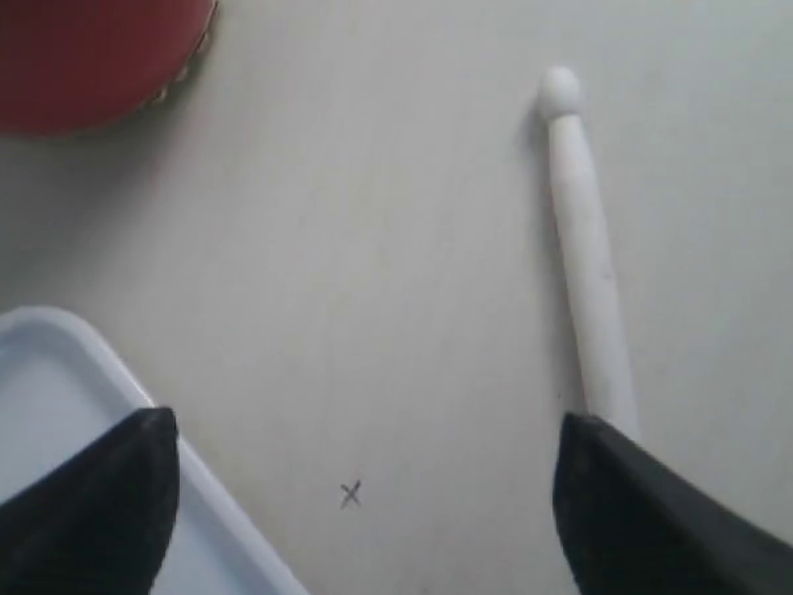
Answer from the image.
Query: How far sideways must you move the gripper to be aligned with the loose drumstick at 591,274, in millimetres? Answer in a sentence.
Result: Lining my fingers up with the loose drumstick at 591,274 takes a sideways move of 71 mm right.
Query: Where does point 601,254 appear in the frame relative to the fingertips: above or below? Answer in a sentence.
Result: Point 601,254 appears above the fingertips in the frame.
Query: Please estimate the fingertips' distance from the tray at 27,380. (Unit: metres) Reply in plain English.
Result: Straight-line range from the fingertips to the tray at 27,380: 0.175 m.
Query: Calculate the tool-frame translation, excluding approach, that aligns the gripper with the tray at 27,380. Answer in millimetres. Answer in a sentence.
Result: The alignment correction needed for the tray at 27,380 in the gripper frame is 126 mm left and 46 mm down.
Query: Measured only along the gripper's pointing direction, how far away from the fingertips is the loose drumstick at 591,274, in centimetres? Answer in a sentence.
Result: The fingertips would draw level with the loose drumstick at 591,274 after a forward move of 9.9 cm.
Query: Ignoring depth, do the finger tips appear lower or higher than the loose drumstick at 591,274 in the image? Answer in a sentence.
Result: In the image, the finger tips appear lower than the loose drumstick at 591,274.
